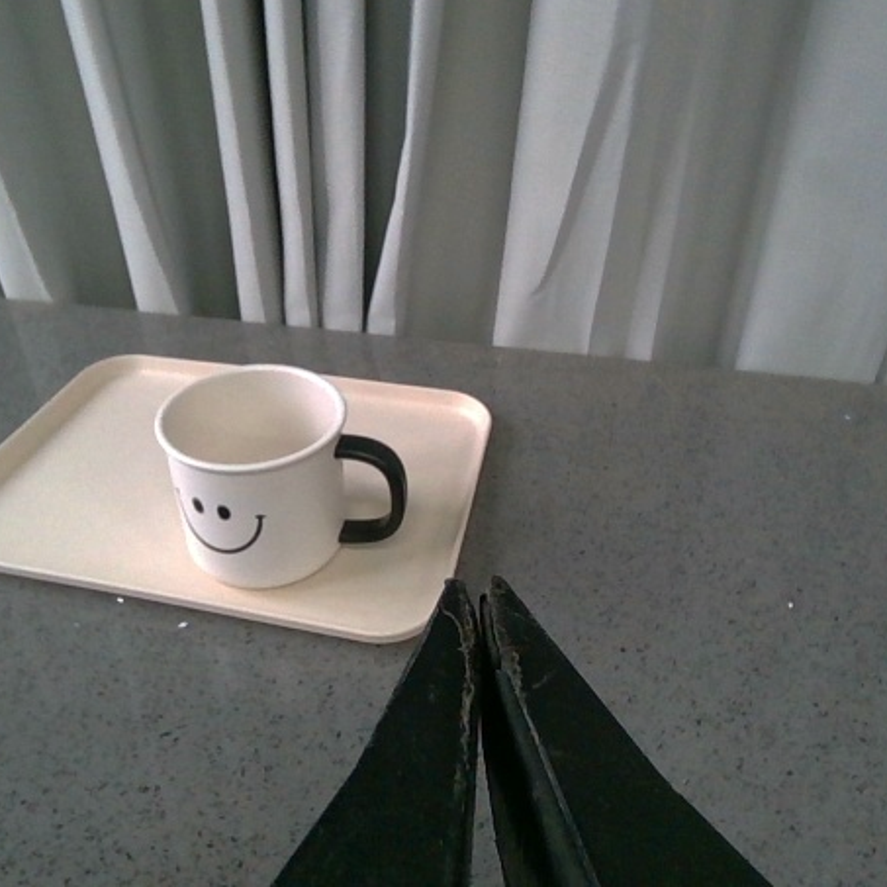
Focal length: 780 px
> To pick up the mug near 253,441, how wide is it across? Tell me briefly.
Just about 0.100 meters.
